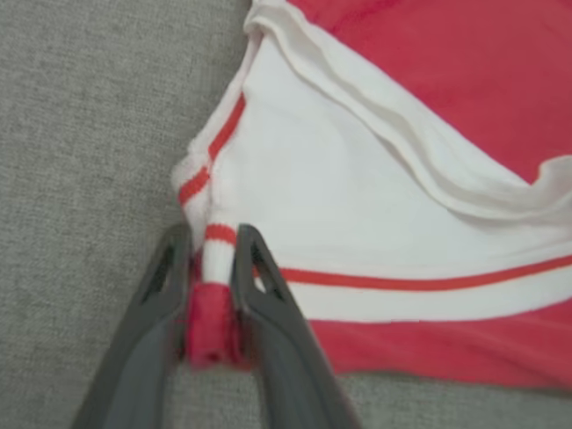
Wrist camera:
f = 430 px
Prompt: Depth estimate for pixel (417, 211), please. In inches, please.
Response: About 6.3 inches.

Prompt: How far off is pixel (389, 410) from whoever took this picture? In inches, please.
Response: About 5.5 inches.

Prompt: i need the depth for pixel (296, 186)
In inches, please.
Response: About 5.6 inches.

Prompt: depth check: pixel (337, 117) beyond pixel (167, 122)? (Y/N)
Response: Y.

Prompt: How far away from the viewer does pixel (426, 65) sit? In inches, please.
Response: About 7.7 inches.

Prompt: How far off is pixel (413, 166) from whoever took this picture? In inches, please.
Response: About 6.4 inches.

